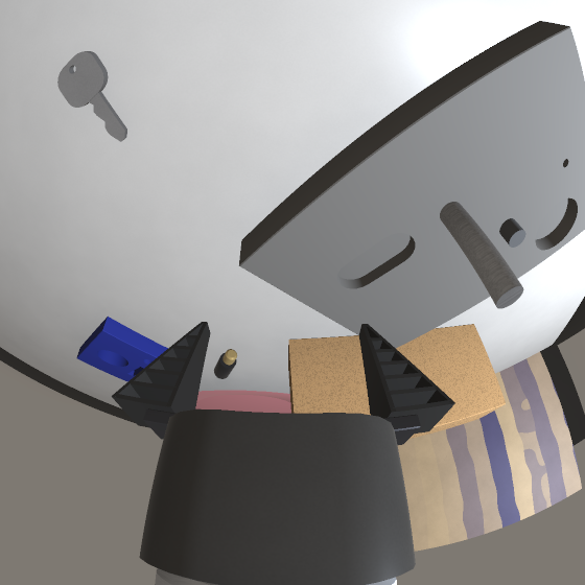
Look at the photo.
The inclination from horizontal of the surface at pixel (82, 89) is 0 degrees.
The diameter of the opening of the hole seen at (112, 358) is 3.5 centimeters.
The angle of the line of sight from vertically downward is 50 degrees.
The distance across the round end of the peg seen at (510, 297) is 1.3 centimeters.
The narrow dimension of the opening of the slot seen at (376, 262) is 2.2 centimeters.
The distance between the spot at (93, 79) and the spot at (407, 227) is 15.7 centimeters.
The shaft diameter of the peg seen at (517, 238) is 1.3 centimeters.
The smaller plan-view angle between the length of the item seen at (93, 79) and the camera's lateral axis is 68 degrees.
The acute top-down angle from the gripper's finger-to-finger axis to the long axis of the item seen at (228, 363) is 65 degrees.
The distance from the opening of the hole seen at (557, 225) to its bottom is 1.1 centimeters.
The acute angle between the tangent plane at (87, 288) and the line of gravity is 90 degrees.
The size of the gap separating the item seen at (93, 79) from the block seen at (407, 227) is 8.0 centimeters.
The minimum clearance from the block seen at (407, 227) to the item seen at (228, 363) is 9.9 centimeters.
